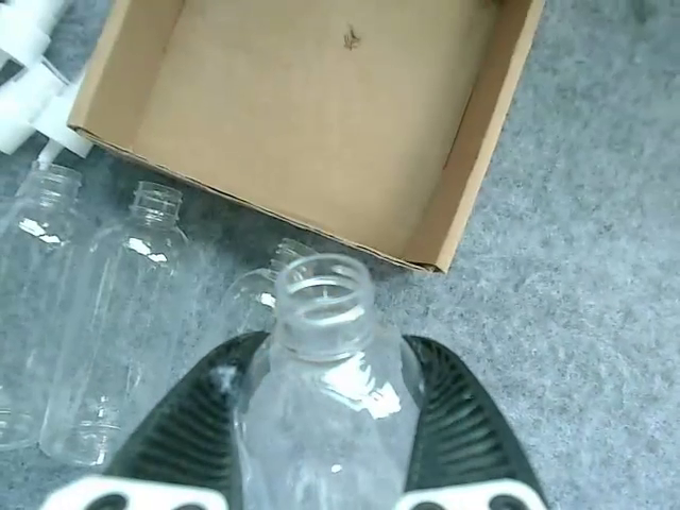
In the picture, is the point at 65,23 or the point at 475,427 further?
the point at 65,23

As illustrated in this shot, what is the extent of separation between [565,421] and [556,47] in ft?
0.61

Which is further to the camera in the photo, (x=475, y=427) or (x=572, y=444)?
(x=572, y=444)

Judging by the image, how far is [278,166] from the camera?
0.730ft

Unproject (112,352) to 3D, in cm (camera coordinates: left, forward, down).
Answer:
(10.7, 21.4, 4.3)

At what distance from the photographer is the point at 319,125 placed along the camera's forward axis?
226 mm

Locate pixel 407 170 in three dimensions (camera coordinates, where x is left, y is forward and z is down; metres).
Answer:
(-0.027, 0.230, -0.041)

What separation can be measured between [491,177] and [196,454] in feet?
0.63

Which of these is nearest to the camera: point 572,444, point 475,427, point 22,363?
point 475,427

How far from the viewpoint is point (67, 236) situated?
213mm

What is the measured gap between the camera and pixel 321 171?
0.23m

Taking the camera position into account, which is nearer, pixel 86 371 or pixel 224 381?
pixel 224 381

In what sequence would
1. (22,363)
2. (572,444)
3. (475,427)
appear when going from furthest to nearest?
(572,444), (22,363), (475,427)

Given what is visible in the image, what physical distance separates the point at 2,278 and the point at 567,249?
0.26 m

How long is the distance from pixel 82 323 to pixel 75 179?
6.4 centimetres

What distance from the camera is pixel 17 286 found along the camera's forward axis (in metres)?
0.21

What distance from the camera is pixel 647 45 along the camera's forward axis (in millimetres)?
246

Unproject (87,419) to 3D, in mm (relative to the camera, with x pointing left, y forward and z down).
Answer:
(117, 212, 72)

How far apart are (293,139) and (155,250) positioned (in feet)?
0.26

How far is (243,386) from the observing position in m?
0.10

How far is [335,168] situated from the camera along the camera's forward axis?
0.23 m

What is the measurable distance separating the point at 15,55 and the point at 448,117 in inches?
7.50

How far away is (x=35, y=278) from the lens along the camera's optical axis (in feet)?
0.69
